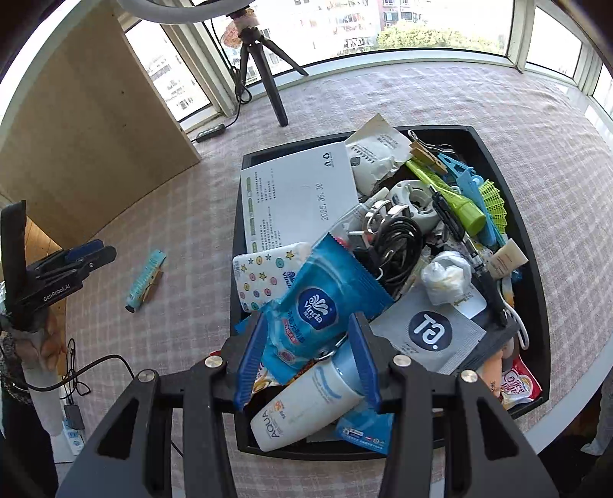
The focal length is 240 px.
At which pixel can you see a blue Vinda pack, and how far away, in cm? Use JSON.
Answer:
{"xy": [326, 303], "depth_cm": 17.2}

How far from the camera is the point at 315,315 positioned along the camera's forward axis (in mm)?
175

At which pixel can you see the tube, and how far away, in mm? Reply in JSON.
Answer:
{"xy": [146, 282], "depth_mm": 313}

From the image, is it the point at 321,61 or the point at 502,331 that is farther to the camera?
the point at 321,61

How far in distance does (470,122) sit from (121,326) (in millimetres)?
695

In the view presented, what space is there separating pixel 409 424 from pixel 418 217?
0.610 ft

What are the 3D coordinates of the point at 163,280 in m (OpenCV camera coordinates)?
(-0.227, 0.040, 0.324)

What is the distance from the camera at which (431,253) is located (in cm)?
19.5

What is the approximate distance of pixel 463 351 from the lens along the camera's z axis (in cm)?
13.3

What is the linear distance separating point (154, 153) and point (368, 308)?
0.420m

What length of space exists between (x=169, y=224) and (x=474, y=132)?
0.491 metres

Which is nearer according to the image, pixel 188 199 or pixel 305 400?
pixel 305 400

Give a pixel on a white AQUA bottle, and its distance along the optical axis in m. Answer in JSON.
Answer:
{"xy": [307, 406], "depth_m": 0.148}

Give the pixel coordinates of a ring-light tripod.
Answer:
(265, 71)

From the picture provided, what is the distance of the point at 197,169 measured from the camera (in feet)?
1.280

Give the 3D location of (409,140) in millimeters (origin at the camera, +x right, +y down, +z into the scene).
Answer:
(119, -133, 231)

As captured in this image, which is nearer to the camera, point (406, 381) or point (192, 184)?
point (406, 381)

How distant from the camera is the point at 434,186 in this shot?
194mm

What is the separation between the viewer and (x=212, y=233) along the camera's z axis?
33.3cm

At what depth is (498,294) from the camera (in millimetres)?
150

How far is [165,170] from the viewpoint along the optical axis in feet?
1.233
